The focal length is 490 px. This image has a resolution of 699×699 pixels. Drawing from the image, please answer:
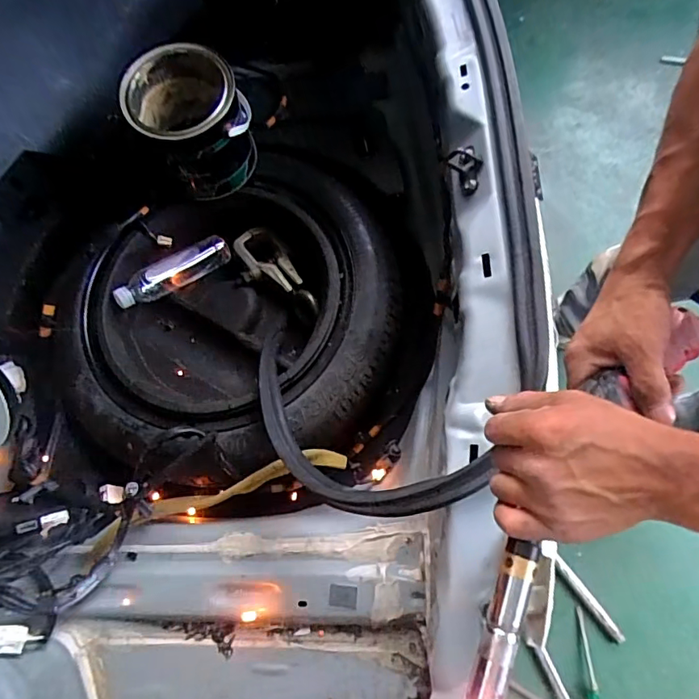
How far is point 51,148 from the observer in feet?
2.881

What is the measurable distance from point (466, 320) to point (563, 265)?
0.897 m

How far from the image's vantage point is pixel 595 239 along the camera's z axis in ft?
4.219

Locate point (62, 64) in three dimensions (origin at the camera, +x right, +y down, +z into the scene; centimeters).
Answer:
(-49.9, -49.6, 86.0)

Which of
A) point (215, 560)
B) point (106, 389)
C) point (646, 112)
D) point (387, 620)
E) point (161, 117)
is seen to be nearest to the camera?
point (387, 620)

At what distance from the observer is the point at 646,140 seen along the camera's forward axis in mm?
1347

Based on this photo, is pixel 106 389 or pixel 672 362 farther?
pixel 106 389

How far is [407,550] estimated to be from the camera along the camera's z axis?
0.647 m

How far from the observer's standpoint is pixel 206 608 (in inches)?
25.38

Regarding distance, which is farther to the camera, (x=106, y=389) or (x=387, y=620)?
(x=106, y=389)

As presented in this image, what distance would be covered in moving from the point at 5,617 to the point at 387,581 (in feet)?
1.612

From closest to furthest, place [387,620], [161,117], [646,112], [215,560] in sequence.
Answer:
[387,620] < [215,560] < [161,117] < [646,112]

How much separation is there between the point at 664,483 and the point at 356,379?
0.459 meters

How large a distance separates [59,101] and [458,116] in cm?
71.3

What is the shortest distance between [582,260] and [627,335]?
100.4 cm

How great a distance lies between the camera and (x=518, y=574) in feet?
1.077

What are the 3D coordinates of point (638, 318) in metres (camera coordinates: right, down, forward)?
(0.223, -0.024, 0.382)

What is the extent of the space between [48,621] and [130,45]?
98.4 cm

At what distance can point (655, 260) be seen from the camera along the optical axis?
1.261 feet

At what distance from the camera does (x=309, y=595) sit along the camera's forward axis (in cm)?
63.3

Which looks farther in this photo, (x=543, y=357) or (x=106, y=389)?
(x=106, y=389)

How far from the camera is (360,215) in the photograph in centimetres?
80.0

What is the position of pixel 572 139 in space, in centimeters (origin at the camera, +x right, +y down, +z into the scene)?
(62.6, -59.0, 138.8)
